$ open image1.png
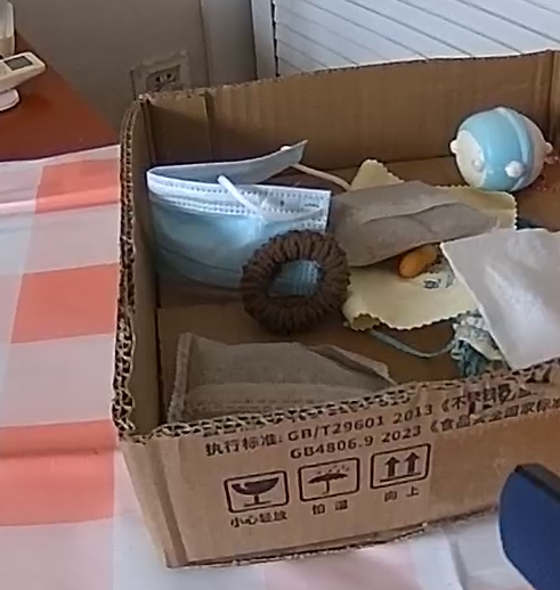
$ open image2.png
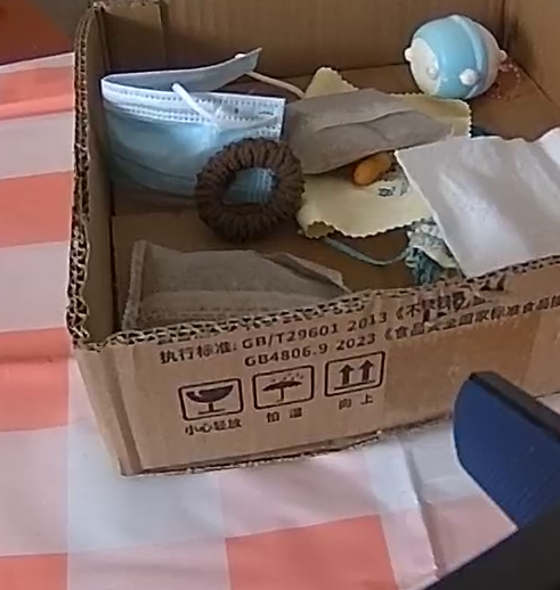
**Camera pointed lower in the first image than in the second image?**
no

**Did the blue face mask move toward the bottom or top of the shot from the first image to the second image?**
top

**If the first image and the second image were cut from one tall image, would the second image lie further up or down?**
down

